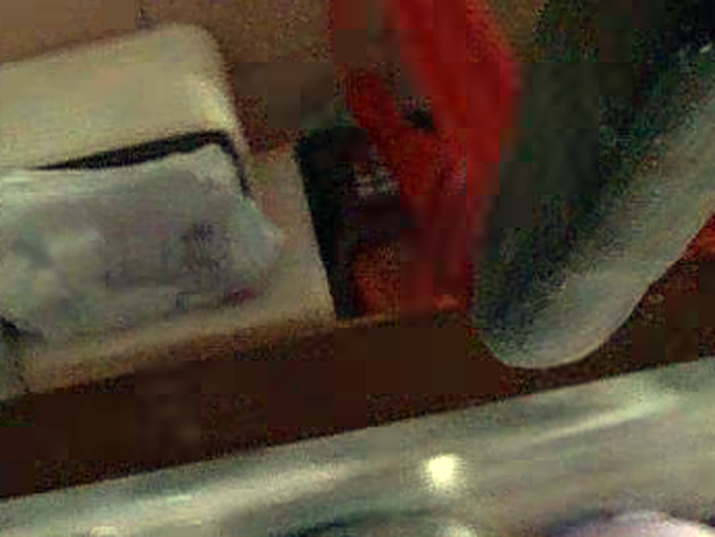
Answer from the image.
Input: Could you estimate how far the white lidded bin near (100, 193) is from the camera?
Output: around 79.6 cm
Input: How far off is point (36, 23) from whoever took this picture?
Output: around 92.2 cm
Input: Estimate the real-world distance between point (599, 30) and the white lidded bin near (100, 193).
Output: around 77.4 cm
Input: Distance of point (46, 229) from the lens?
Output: around 80.6 cm
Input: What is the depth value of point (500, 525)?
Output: around 39.8 cm
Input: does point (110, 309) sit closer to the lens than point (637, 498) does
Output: no
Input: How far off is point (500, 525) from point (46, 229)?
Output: around 57.8 cm
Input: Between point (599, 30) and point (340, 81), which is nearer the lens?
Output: point (599, 30)
